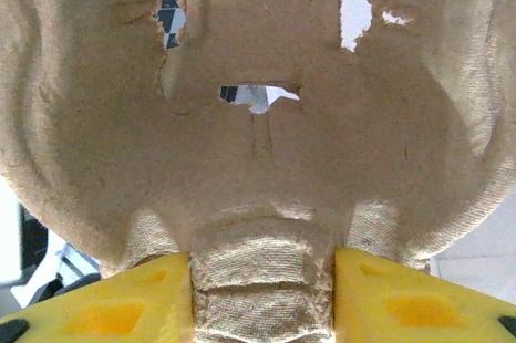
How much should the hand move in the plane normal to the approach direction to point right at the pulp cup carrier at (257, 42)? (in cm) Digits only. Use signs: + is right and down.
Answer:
-0.1, -4.1
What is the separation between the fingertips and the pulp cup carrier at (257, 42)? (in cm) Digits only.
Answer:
5.3
